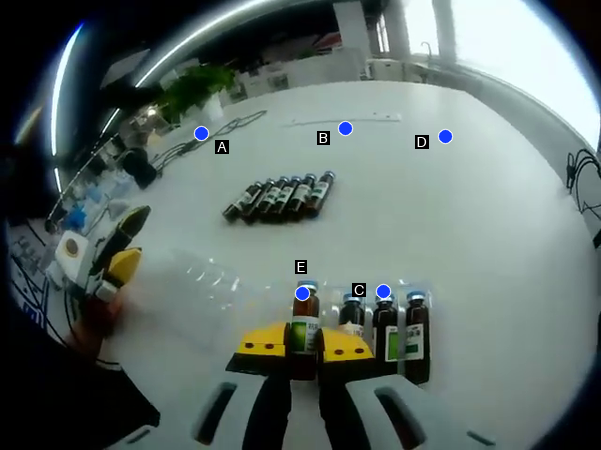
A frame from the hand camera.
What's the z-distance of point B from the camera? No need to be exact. 360 mm
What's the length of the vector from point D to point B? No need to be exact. 207 mm
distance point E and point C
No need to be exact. 70 mm
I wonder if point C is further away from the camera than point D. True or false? False
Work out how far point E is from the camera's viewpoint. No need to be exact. 123 mm
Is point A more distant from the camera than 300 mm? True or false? True
